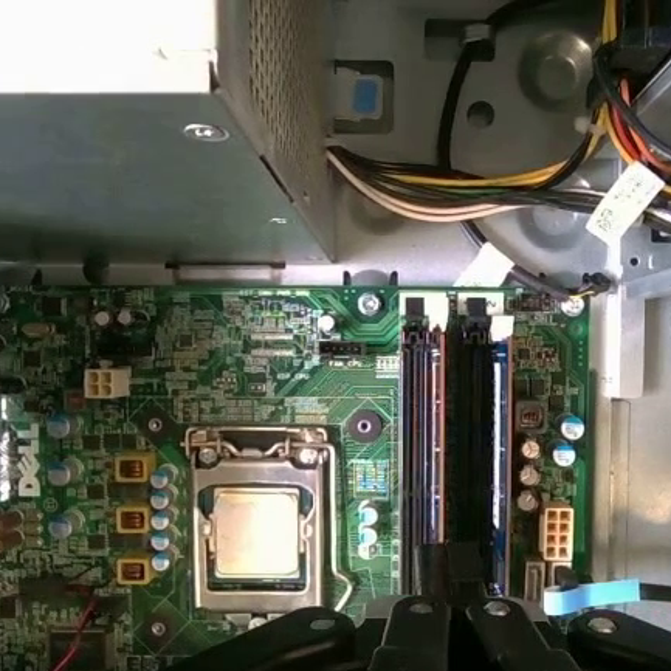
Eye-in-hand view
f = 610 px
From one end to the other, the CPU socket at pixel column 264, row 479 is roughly 0.067 m.
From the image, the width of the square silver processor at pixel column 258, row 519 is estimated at 0.030 m.
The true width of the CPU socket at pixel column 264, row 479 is 0.047 m.
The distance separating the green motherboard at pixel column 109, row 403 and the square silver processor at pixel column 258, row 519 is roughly 0.068 m.
